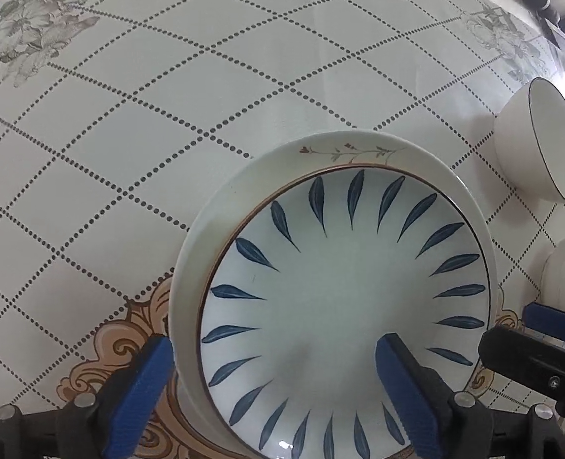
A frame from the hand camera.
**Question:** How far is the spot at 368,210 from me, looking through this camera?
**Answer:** 16.5 cm.

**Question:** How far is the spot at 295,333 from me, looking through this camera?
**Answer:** 16.0 cm.

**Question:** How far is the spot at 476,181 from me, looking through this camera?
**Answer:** 21.1 cm.

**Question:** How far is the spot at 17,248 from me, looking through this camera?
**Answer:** 15.2 cm.

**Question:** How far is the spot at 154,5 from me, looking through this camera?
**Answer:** 17.3 cm.

